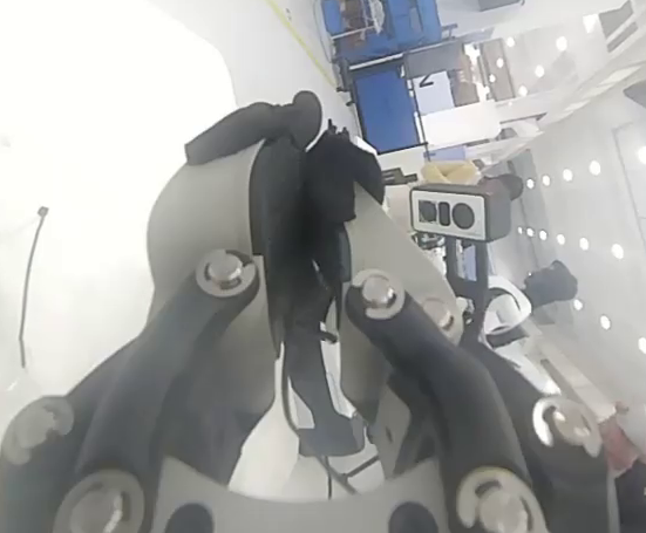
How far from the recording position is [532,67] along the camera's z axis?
6.852 meters

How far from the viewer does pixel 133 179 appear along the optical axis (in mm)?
467

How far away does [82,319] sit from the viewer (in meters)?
0.381

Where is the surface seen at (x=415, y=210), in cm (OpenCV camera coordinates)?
(6.9, -4.7, 39.1)

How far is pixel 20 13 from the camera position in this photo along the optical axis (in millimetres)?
346

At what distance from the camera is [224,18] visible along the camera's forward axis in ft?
9.001

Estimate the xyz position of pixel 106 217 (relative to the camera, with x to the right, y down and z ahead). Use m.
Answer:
(-0.175, -0.044, 0.419)

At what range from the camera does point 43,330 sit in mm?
344

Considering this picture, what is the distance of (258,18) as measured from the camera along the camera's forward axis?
340.5cm

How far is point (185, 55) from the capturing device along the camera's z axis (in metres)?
0.606

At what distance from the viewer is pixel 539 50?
673.3cm

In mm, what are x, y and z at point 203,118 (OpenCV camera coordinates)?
(-152, -192, 633)
